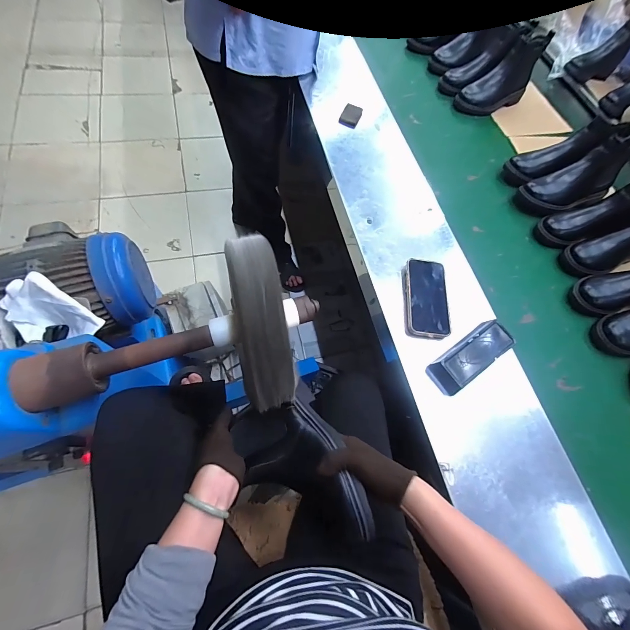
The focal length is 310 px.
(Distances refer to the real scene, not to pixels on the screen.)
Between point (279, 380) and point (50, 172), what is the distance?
6.456 ft

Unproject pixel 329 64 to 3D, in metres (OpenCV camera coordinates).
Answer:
(0.044, -0.740, 0.909)

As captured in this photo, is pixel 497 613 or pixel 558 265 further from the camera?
pixel 558 265

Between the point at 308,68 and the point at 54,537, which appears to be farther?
the point at 54,537

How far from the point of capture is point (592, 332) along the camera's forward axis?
65.2 cm

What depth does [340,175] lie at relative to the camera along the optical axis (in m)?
0.73

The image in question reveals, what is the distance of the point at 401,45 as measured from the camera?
1.07 metres

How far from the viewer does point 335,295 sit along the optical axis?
1471 mm

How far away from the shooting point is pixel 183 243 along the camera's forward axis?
1485 mm

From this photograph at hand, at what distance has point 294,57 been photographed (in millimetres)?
816

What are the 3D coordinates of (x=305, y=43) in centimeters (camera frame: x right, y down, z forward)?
(-2.5, -71.3, 80.9)

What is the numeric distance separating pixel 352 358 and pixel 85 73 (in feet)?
8.14

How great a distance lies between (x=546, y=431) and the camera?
20.82 inches

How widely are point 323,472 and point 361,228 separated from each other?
19.38 inches

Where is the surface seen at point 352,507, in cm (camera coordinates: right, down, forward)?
(4.6, 23.5, 37.6)

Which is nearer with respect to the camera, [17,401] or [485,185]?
[17,401]

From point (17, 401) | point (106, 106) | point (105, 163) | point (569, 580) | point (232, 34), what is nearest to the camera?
point (17, 401)

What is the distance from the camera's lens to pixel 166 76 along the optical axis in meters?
2.02

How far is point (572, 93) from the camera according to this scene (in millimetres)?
1065

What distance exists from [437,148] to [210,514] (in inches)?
38.88

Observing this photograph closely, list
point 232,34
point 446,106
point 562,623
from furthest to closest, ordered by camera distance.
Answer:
point 446,106, point 232,34, point 562,623

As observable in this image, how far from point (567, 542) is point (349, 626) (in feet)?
1.31

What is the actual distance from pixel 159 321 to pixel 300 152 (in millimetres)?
1135
